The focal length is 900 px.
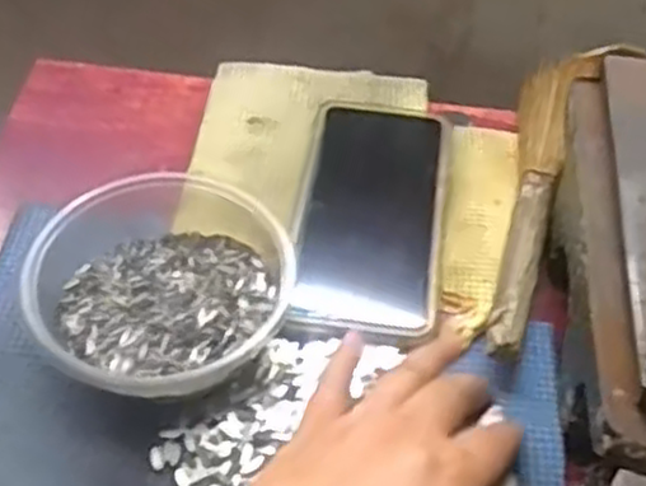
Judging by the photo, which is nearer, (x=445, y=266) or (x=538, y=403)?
(x=538, y=403)

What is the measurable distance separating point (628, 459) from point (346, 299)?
157 mm

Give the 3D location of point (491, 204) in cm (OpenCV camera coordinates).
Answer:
(9.2, -2.1, 48.8)

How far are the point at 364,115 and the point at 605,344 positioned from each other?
0.708 ft

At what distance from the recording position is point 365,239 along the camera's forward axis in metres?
0.463

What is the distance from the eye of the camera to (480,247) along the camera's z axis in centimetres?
47.5

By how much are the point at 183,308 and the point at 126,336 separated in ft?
0.091

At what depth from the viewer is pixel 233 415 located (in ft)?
1.302

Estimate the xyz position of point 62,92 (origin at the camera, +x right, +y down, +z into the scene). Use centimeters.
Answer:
(-15.6, -9.1, 54.6)

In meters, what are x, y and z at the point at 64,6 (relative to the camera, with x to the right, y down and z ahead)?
(-0.213, -0.194, 0.747)

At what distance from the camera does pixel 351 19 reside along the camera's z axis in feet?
2.328

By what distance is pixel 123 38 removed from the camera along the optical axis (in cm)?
73.3

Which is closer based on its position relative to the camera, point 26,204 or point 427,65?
point 26,204

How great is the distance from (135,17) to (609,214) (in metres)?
0.464

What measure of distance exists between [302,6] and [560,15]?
203 mm

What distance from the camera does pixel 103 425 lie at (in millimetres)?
398

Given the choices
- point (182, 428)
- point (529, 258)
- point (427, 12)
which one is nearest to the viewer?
point (182, 428)

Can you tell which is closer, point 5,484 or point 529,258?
point 5,484

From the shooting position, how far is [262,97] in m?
0.541

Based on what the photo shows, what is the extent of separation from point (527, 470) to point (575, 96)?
195 mm

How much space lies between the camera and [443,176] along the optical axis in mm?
487

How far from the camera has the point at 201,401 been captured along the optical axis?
0.401 m

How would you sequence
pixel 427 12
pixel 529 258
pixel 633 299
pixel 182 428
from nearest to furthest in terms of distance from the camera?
1. pixel 633 299
2. pixel 182 428
3. pixel 529 258
4. pixel 427 12
